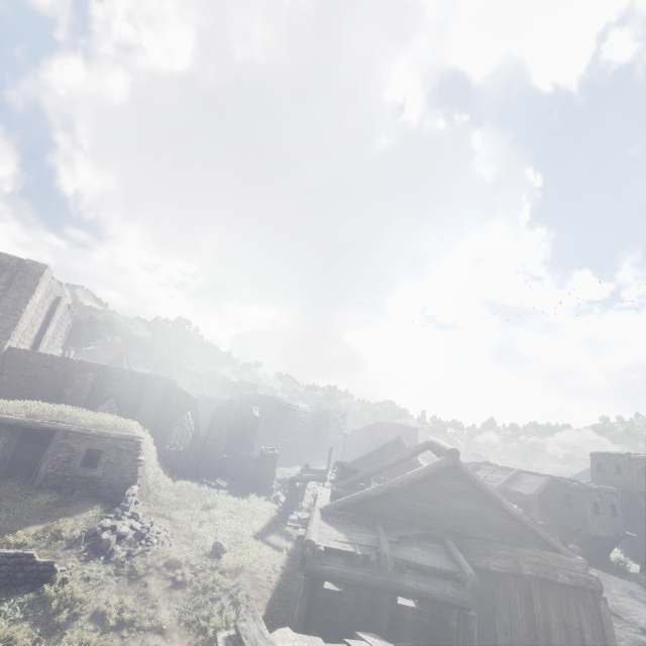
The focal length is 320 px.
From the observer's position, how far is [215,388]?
74375 mm

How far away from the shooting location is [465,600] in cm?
859

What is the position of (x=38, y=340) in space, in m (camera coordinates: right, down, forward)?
(-22.67, 1.41, 25.77)

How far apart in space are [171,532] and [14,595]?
5.51 m

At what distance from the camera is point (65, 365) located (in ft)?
73.3

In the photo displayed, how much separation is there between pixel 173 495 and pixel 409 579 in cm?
1400

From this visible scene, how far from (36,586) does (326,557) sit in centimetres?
872

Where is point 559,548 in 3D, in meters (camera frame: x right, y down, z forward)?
(7.89, 7.52, 10.77)

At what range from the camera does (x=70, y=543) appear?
1164 centimetres

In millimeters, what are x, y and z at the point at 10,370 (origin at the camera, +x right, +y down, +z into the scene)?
(-20341, 3122, 21031)

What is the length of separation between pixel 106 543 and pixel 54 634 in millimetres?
3319

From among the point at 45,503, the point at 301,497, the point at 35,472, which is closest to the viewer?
the point at 45,503

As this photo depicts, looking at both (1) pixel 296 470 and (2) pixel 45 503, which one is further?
(1) pixel 296 470

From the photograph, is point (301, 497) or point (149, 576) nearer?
point (149, 576)

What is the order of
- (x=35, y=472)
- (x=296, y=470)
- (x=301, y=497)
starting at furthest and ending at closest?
(x=296, y=470), (x=301, y=497), (x=35, y=472)

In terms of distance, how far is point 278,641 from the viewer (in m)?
6.26

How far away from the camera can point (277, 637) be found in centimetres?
645

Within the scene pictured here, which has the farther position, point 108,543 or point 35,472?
point 35,472

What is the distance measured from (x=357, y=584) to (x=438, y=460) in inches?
189

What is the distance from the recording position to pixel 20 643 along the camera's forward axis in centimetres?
793

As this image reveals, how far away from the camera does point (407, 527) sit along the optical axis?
11180 millimetres

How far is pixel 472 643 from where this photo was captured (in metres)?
8.24

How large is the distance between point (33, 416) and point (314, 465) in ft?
152
